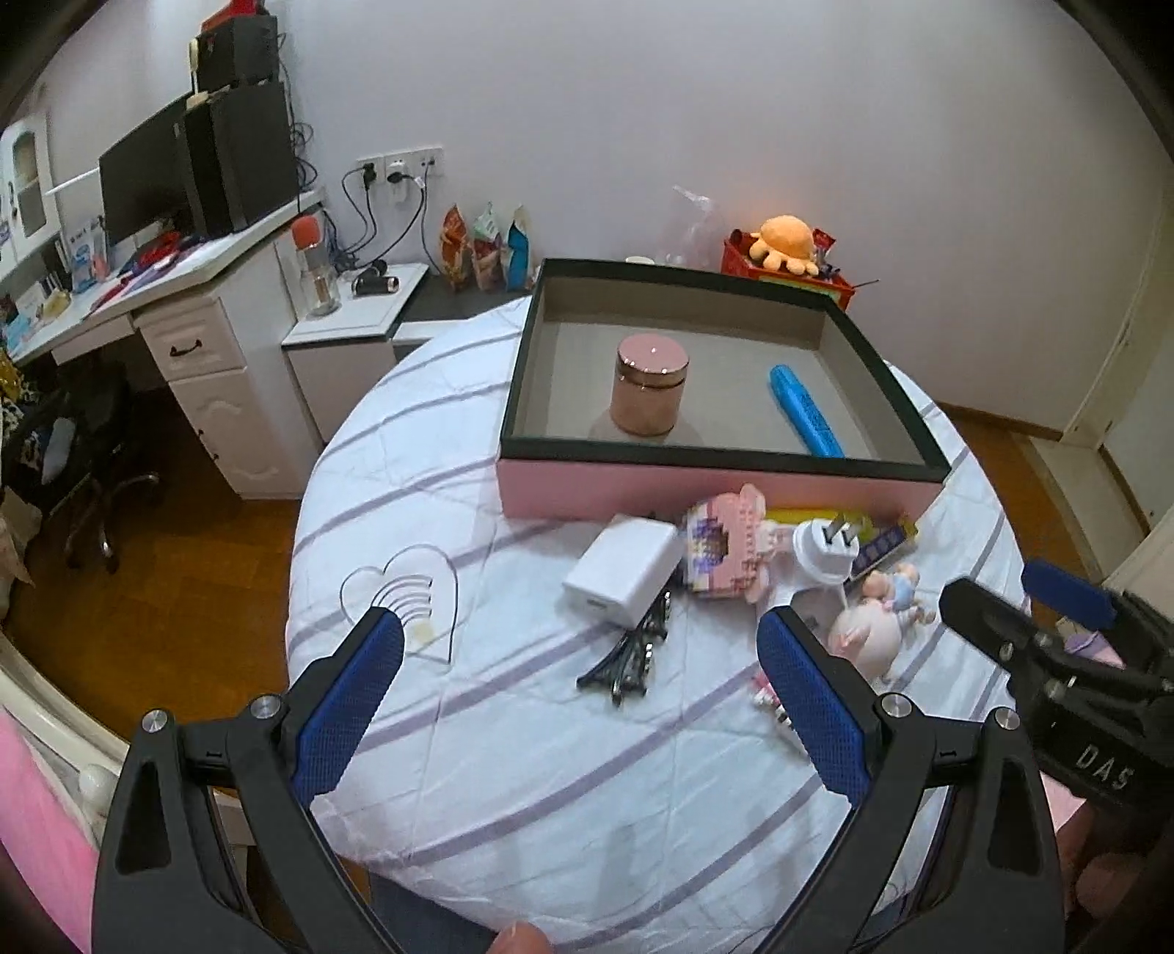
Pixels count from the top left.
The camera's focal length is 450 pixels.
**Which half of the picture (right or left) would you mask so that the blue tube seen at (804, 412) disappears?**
right

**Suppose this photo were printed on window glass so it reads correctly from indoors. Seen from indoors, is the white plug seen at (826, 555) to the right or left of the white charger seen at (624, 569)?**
right

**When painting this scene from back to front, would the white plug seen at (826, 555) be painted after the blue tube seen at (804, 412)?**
yes

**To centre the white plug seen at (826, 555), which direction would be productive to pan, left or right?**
right

